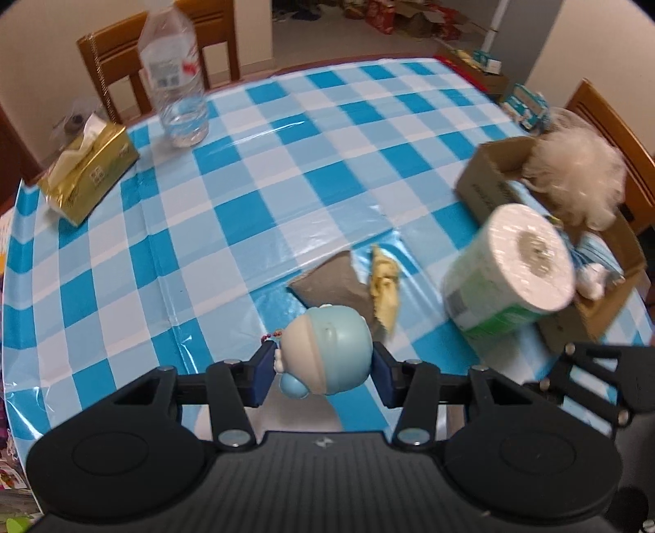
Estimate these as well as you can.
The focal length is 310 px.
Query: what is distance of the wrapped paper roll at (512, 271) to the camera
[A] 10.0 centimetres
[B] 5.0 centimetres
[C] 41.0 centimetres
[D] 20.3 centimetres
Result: [D] 20.3 centimetres
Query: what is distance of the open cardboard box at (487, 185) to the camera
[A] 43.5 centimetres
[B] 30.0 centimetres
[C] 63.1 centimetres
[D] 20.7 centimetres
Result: [B] 30.0 centimetres
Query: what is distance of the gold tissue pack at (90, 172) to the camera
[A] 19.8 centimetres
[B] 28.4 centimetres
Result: [B] 28.4 centimetres
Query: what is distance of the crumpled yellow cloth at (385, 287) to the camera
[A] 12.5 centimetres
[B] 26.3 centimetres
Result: [B] 26.3 centimetres
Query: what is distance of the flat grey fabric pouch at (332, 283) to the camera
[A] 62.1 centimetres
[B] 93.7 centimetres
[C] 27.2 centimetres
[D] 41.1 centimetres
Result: [C] 27.2 centimetres
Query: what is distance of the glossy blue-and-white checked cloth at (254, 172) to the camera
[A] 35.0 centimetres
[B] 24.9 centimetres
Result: [A] 35.0 centimetres
